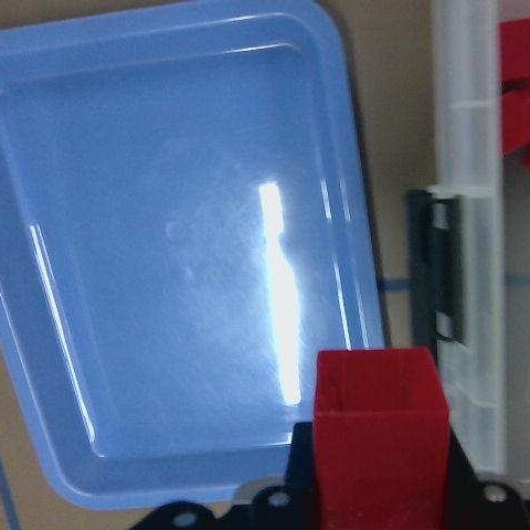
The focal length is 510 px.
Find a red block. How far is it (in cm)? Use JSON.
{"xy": [381, 413], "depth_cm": 11.7}
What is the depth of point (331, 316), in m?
0.37
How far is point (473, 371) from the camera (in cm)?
19.3
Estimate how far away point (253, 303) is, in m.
0.37
